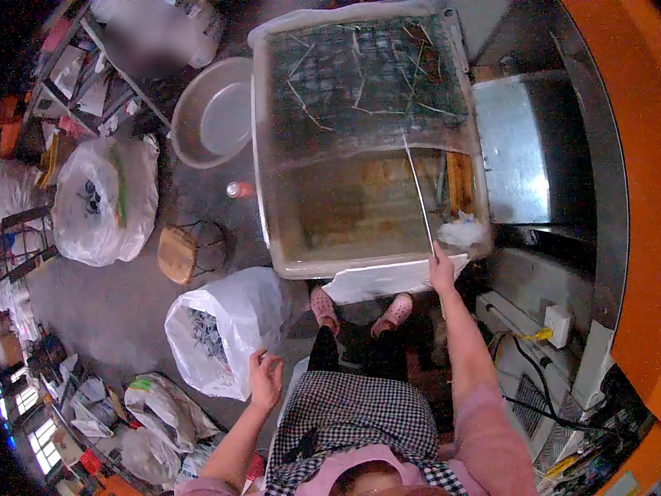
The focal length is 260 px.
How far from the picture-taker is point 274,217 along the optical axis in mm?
931

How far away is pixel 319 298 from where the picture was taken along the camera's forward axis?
112.4 cm

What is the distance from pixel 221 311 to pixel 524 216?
986mm

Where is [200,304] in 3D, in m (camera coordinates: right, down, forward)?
(-0.446, 0.187, 0.770)

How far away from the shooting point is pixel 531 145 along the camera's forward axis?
0.595m

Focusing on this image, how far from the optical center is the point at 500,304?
0.720 metres

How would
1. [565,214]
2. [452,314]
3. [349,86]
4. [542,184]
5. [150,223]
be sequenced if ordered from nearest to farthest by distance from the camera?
[452,314] < [565,214] < [542,184] < [349,86] < [150,223]

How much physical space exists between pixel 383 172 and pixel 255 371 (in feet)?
2.526

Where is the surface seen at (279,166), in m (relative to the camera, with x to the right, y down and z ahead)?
(-0.192, -0.299, 0.894)

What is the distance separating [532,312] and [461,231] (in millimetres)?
376

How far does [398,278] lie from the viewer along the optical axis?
972 mm

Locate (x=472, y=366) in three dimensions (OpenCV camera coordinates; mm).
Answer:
(242, 206, 355)

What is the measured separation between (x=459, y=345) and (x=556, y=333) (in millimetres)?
299

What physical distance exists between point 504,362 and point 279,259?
843 mm

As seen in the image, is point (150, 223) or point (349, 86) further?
point (150, 223)

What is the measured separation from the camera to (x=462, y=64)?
2.221ft

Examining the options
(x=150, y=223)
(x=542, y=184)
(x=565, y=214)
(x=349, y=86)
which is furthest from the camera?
(x=150, y=223)

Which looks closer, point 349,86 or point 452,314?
point 452,314

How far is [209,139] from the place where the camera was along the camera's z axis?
1115 millimetres

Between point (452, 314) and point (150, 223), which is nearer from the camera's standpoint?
point (452, 314)

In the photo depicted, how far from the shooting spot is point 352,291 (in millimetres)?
1036

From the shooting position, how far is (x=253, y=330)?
28.08 inches

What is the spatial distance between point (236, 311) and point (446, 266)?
0.625 meters
